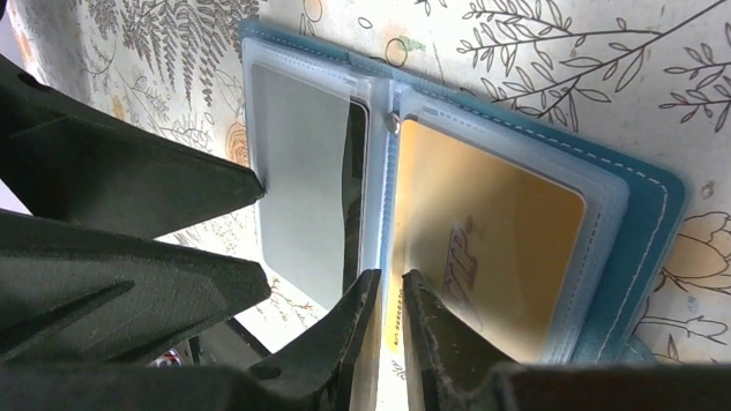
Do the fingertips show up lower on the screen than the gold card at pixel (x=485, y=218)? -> yes
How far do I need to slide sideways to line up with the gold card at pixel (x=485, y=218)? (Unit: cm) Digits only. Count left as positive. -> -2.4
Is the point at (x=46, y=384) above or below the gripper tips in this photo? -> below
